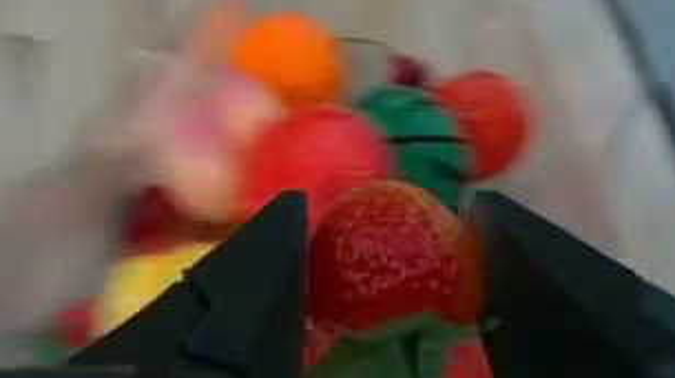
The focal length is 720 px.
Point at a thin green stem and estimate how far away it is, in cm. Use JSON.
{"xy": [412, 337], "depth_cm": 9.9}
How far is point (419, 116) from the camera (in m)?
0.292
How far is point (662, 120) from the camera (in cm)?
45.1
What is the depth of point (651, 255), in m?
0.383
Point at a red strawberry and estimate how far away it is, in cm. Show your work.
Pixel: (392, 268)
Endpoints: (395, 182), (395, 321)
Size in pixels = 321 - 182 = 139 px
True size: about 1.9 cm
Distance = focal length * true size / size in pixels = 720 * 1.9 / 139 = 9.8 cm
